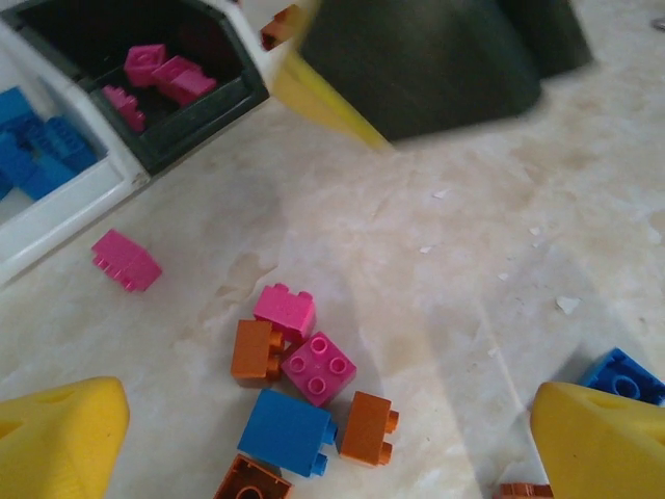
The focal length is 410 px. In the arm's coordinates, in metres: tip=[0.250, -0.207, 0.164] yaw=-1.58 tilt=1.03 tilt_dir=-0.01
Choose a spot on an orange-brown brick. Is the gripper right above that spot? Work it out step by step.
Orange-brown brick: at (260, 345)
Where the gripper would land: (329, 462)
Gap right in the picture ≈ -0.038 m
Gap up in the picture ≈ 0.057 m
Picture right, in the arm's axes = (cos(yaw), sin(yaw)) = (cos(-1.58), sin(-1.58)) = (-0.009, -1.000)
Picture up, in the arm's axes = (-sin(yaw), cos(yaw)) = (1.000, -0.009)
Move = gap right * picture right + gap up * picture up = -0.038 * (-0.009, -1.000) + 0.057 * (1.000, -0.009) = (0.057, 0.037) m
New position = tip + move = (0.250, -0.207) + (0.057, 0.037) = (0.307, -0.170) m
Distance to move = sqrt(0.057^2 + 0.037^2) = 0.068 m
Lined up (within 0.02 m)? 0.068 >= 0.02, so no
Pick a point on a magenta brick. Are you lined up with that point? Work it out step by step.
Magenta brick: at (317, 368)
Where the gripper would land: (329, 462)
Gap right in the picture ≈ -0.006 m
Gap up in the picture ≈ 0.048 m
Picture right, in the arm's axes = (cos(yaw), sin(yaw)) = (cos(-1.58), sin(-1.58)) = (-0.009, -1.000)
Picture up, in the arm's axes = (-sin(yaw), cos(yaw)) = (1.000, -0.009)
Move = gap right * picture right + gap up * picture up = -0.006 * (-0.009, -1.000) + 0.048 * (1.000, -0.009) = (0.048, 0.006) m
New position = tip + move = (0.250, -0.207) + (0.048, 0.006) = (0.298, -0.201) m
Distance to move = sqrt(0.048^2 + 0.006^2) = 0.048 m
Lined up (within 0.02 m)? 0.048 >= 0.02, so no
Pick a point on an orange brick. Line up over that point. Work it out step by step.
Orange brick: at (372, 420)
Where the gripper would land: (329, 462)
Gap right in the picture ≈ 0.022 m
Gap up in the picture ≈ 0.018 m
Picture right, in the arm's axes = (cos(yaw), sin(yaw)) = (cos(-1.58), sin(-1.58)) = (-0.009, -1.000)
Picture up, in the arm's axes = (-sin(yaw), cos(yaw)) = (1.000, -0.009)
Move = gap right * picture right + gap up * picture up = 0.022 * (-0.009, -1.000) + 0.018 * (1.000, -0.009) = (0.018, -0.022) m
New position = tip + move = (0.250, -0.207) + (0.018, -0.022) = (0.268, -0.229) m
Distance to move = sqrt(0.018^2 + (-0.022)^2) = 0.028 m
Lined up already (within 0.02 m)? 0.028 >= 0.02, so no
